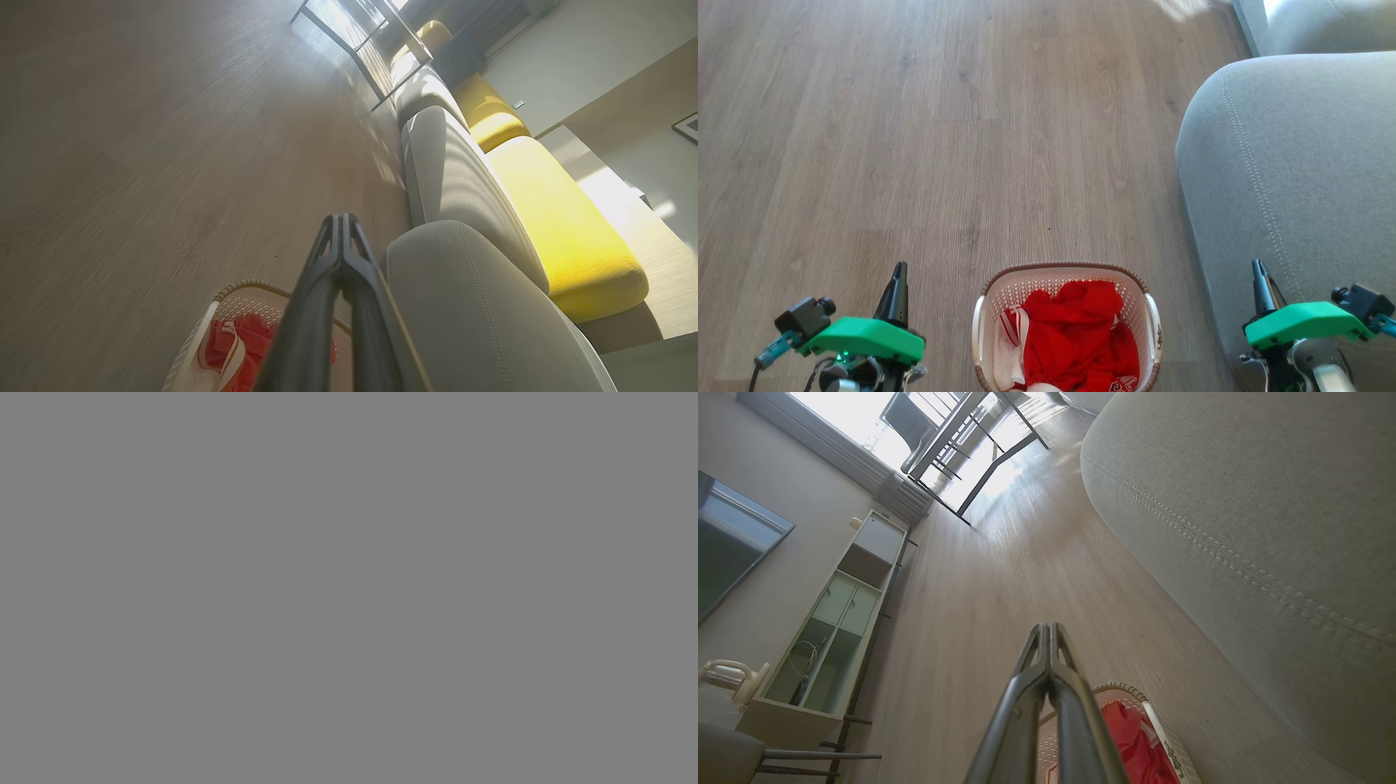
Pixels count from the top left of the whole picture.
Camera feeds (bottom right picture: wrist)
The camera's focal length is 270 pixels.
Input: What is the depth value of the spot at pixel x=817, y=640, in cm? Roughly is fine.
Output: 136
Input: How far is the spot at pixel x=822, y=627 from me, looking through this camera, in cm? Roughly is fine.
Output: 135
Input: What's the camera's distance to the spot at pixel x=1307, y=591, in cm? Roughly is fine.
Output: 16
